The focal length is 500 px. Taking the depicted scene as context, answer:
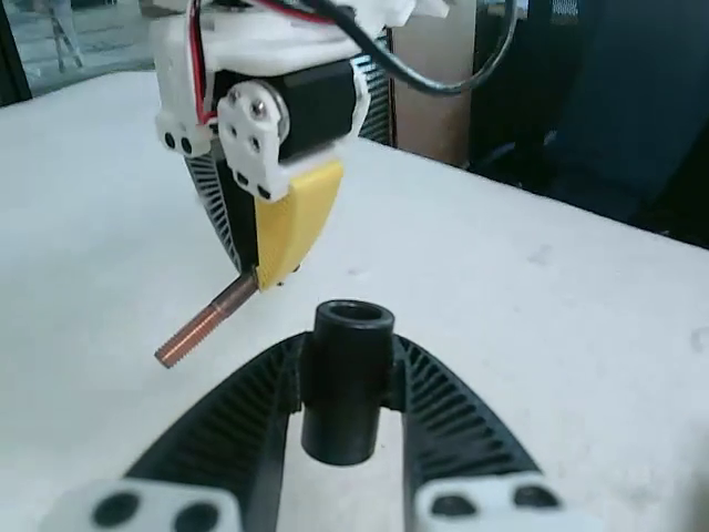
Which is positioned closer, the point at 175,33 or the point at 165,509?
the point at 165,509

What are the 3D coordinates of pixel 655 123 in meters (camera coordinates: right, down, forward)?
(0.277, -0.136, 0.477)

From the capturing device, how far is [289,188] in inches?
6.61

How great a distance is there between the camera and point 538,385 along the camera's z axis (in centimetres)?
27.4

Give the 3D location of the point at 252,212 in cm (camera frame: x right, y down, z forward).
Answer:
(-4.5, -2.1, 19.7)

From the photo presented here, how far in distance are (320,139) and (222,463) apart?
114 mm

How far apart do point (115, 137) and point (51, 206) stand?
14.4 centimetres

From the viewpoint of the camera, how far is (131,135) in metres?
0.540

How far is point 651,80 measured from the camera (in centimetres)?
46.1

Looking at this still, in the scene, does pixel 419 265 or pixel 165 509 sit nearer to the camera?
pixel 165 509

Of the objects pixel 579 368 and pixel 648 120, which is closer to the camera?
pixel 579 368

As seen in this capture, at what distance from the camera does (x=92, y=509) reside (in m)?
0.071

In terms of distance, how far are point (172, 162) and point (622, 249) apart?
41.2cm

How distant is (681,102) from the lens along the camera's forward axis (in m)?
0.456

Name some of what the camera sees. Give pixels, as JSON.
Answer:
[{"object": "black sleeve", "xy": [351, 321]}]

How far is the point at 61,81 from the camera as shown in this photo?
0.769 metres

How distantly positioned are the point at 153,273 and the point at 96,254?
0.053m

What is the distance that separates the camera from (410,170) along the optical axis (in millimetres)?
491
